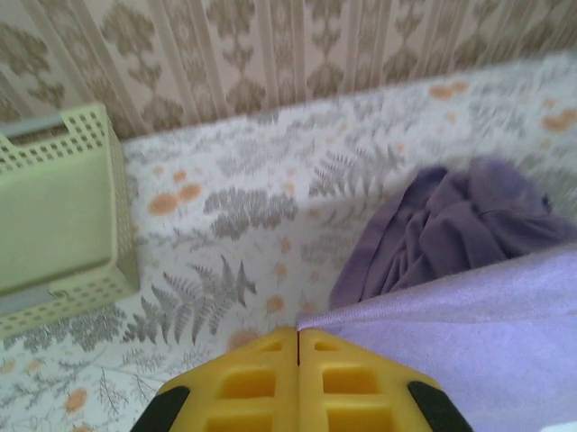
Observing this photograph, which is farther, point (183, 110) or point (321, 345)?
point (183, 110)

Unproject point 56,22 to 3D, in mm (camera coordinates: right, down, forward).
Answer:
(-298, -246, 440)

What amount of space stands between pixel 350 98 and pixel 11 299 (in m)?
0.545

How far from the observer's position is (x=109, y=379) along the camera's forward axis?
360mm

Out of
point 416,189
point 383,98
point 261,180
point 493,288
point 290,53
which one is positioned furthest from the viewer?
point 383,98

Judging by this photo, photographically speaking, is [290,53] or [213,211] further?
[290,53]

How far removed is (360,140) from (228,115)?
0.234 metres

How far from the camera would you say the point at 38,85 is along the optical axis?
1.612ft

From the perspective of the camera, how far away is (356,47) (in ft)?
1.895

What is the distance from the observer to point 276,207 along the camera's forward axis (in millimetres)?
481

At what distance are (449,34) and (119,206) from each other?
0.599 meters

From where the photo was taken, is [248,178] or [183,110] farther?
[183,110]

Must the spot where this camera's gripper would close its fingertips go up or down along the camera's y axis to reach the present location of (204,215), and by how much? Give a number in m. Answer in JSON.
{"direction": "up", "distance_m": 0.036}

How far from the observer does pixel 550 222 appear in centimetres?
36.4

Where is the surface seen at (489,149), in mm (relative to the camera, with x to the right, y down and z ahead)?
(298, -101, 526)

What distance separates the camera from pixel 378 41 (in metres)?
0.580

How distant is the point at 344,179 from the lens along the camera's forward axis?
0.505 m

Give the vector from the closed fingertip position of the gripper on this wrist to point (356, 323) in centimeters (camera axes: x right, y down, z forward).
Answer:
(1.9, -0.1, 1.7)

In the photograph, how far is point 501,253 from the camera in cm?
35.0

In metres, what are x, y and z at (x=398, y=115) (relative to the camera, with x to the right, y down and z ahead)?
(0.178, -0.168, 0.581)

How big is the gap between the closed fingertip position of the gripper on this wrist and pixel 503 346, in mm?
87

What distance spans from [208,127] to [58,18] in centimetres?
23.8

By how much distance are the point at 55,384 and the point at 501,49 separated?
0.867m

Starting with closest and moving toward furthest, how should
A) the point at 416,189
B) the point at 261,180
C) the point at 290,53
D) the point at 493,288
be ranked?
the point at 493,288 < the point at 416,189 < the point at 261,180 < the point at 290,53

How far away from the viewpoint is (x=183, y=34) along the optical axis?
0.492 m

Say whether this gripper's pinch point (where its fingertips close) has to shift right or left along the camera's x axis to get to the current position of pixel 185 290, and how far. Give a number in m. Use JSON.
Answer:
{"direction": "left", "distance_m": 0.128}

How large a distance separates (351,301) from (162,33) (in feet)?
1.433
